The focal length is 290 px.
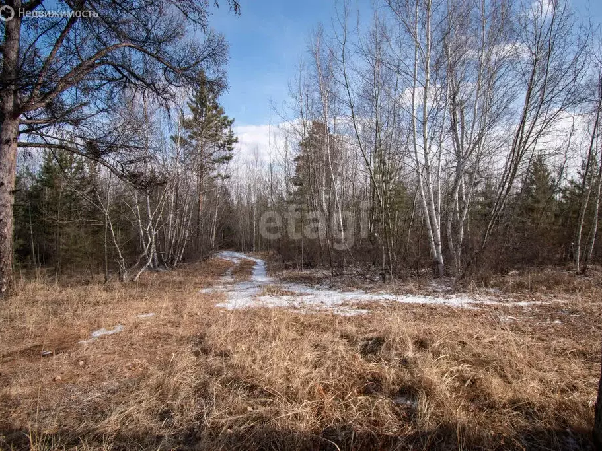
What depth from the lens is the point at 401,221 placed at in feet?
34.3

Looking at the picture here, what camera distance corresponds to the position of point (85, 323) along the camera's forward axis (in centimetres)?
474

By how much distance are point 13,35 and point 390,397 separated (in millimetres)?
9188

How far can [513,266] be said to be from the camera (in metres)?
9.50

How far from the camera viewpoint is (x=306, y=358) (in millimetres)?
2966

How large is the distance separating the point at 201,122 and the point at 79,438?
47.7ft

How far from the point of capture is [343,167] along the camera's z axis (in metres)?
15.5

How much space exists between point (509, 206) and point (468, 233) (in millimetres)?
3947

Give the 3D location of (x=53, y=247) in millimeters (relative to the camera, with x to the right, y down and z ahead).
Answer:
(-15089, 1326, 18552)

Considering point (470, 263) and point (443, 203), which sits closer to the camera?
point (470, 263)

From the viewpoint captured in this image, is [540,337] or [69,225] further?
[69,225]

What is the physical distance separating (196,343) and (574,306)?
670cm

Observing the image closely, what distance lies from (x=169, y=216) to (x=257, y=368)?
43.2ft

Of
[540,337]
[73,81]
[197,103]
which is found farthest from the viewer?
[197,103]

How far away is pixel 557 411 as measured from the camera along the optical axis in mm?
2016

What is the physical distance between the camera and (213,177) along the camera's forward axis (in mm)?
18492

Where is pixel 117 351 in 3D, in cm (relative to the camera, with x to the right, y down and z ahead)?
(-223, 154, 366)

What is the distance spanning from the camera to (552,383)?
238 cm

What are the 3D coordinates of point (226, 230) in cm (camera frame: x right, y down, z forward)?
(-1020, 71, 4102)

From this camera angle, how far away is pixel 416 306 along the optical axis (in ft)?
19.1

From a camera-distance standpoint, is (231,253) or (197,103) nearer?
(197,103)

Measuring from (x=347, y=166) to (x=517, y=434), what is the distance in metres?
15.2

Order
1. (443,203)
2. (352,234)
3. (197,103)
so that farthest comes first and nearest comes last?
(197,103), (352,234), (443,203)
